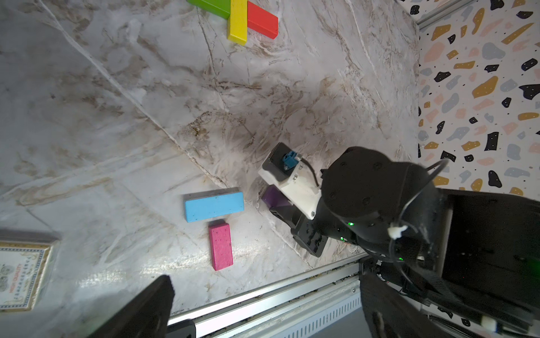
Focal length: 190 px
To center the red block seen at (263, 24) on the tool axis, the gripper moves 0.005 metres to the left and 0.156 metres up.
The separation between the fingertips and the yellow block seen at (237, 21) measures 0.340 metres.
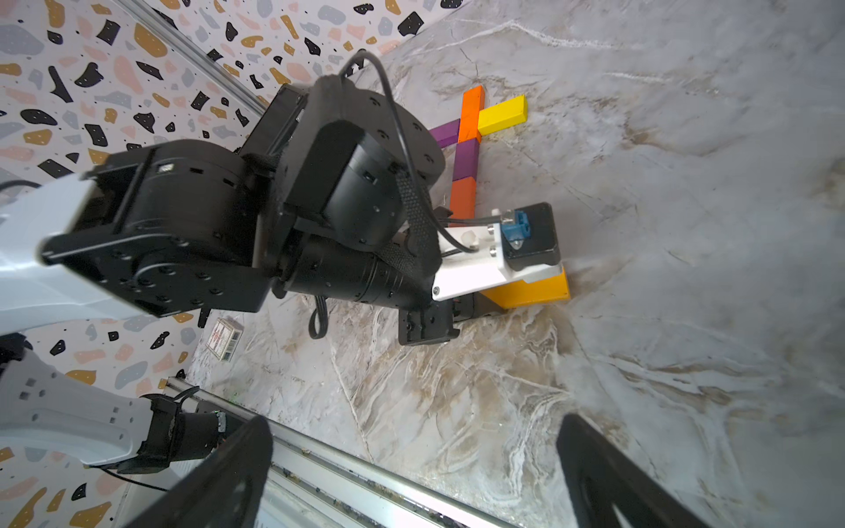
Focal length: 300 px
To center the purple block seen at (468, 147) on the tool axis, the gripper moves 0.065 metres to the right and 0.039 metres up.
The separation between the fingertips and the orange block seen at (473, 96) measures 0.432 metres.
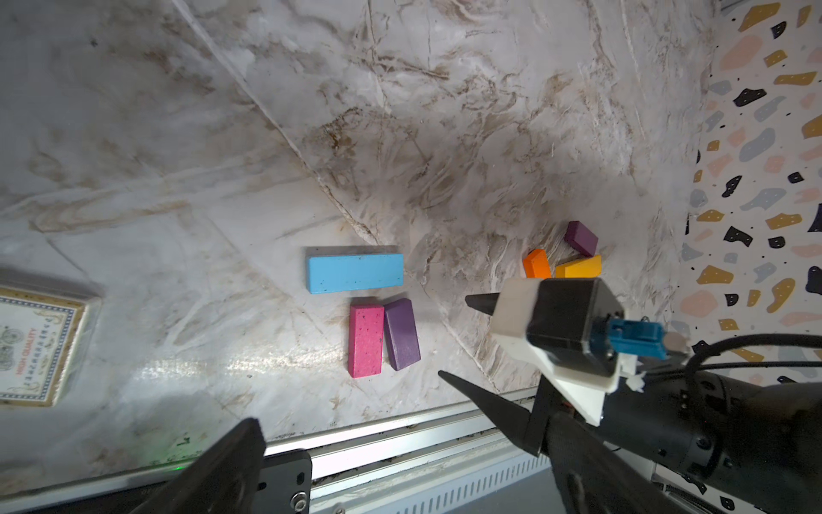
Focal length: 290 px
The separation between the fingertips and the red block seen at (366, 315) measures 0.166 metres.
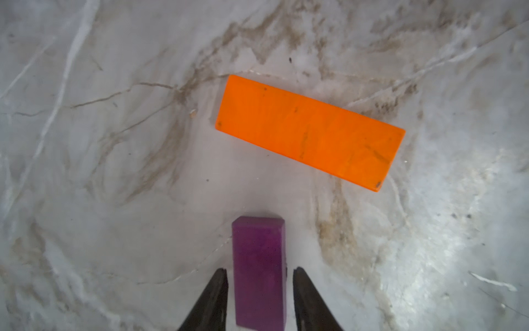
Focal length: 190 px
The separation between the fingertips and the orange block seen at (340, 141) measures 0.073 metres.
